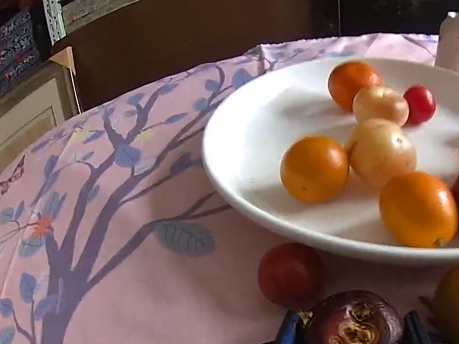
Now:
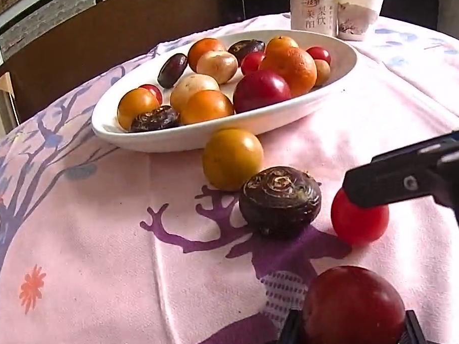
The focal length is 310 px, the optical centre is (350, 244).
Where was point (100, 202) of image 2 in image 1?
[238, 312]
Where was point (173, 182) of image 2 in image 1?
hidden
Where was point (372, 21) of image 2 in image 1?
out of view
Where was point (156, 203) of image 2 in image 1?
out of view
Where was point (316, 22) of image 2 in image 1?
out of view
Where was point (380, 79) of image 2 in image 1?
out of view
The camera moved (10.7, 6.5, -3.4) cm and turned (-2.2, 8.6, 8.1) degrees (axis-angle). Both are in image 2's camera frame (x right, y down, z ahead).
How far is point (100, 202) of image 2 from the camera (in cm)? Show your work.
Match in image 1: (238, 312)
Lens distortion: too large to triangulate
Estimated depth: about 16.3 cm
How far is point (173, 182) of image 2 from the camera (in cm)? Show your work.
Match in image 1: hidden, so can't triangulate
Estimated depth: about 17.9 cm
